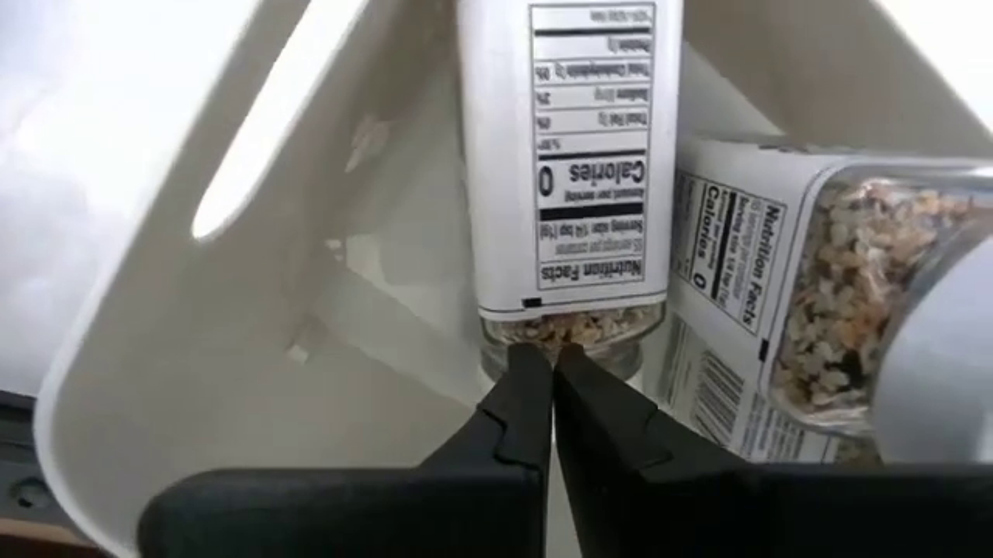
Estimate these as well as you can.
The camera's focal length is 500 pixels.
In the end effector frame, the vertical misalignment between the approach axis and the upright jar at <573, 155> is 46 mm up.
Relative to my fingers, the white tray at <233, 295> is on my left.
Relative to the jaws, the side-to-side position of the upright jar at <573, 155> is 3 mm right.
